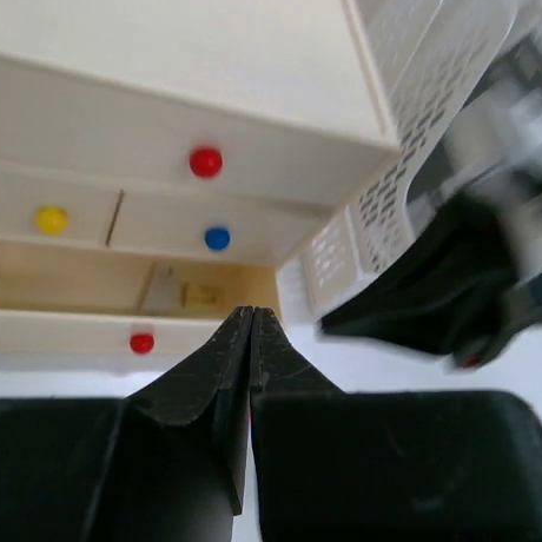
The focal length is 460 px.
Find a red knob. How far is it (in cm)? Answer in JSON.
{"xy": [206, 159], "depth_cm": 25.7}
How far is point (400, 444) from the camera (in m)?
0.031
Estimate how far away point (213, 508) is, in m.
0.064
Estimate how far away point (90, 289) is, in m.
0.402
